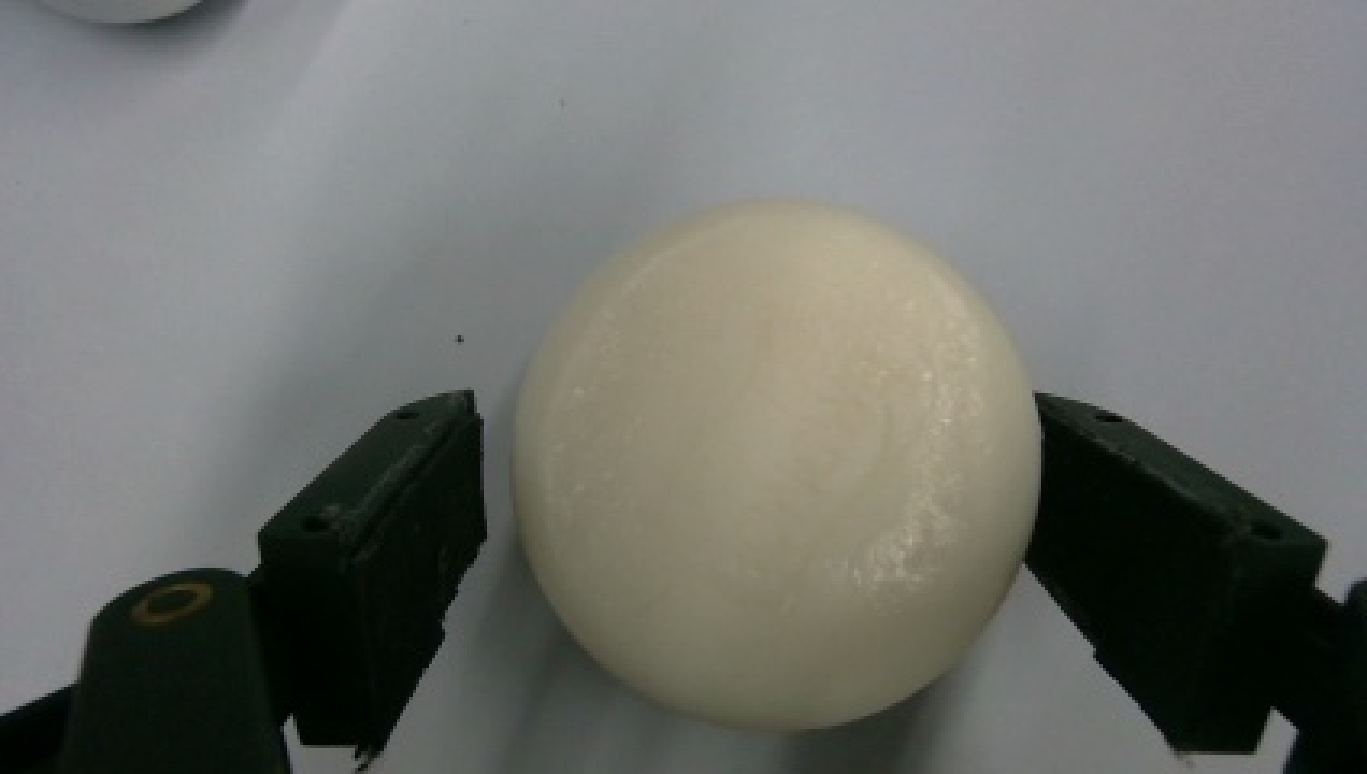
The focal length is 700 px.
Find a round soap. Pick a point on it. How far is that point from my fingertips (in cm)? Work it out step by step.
Where the fingertips would meet: at (743, 433), depth ≈ 11.4 cm
Round soap: at (775, 436), depth ≈ 8.0 cm
Ahead = object depth − fingertip depth = 8.0 − 11.4 = -3.4 cm
Right of the fingertips ≈ 0.1 cm
Down from the fingertips ≈ -0.2 cm
Total distance = √(ahead² + right² + down²) = √((-3.4)² + 0.1² + (-0.2)²) = 3.4 cm
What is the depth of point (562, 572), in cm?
8.0
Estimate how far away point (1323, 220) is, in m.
0.12
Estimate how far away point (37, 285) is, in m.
0.12
